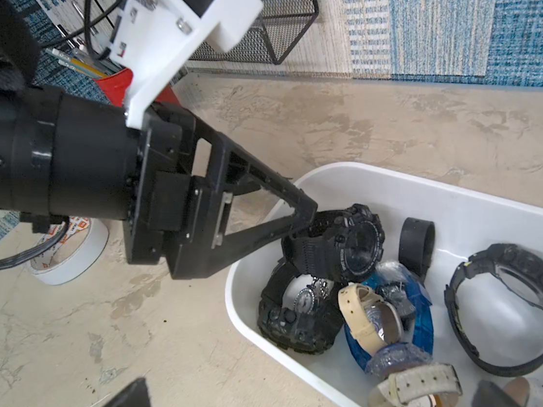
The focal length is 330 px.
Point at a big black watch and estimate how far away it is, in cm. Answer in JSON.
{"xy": [335, 250], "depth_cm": 23.0}
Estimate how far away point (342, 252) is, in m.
0.229
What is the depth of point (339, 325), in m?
0.250
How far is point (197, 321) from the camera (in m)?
0.320
